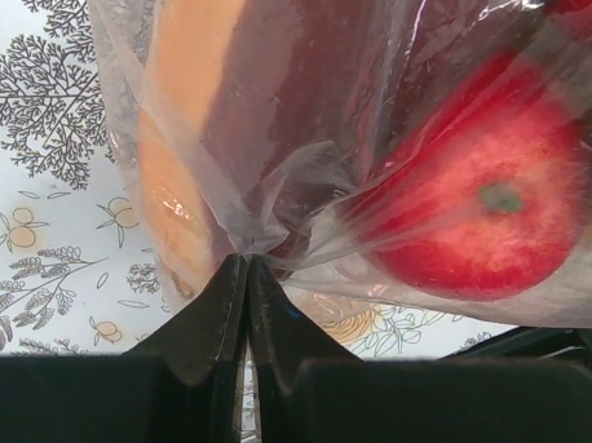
In the comparison between pixel 277,244 and pixel 173,313, the closer to the camera is pixel 277,244.
